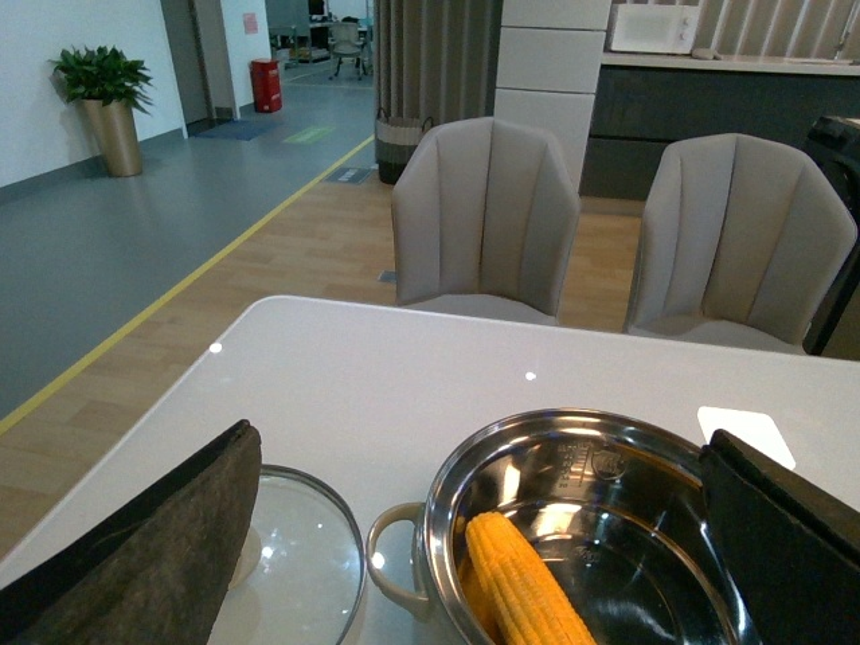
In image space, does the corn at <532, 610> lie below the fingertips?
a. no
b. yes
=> b.
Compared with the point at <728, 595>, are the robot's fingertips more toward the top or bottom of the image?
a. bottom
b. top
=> b.
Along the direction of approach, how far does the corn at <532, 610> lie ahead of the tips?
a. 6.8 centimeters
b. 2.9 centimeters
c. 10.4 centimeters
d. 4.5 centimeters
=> c.
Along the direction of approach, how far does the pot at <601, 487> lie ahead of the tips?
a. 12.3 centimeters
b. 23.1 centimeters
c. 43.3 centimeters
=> b.
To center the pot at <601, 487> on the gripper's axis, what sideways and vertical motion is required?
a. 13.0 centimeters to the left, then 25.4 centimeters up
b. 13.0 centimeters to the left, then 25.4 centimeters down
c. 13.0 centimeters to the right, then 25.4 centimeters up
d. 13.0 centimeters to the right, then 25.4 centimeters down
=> d.
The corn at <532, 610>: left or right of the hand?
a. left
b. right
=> b.
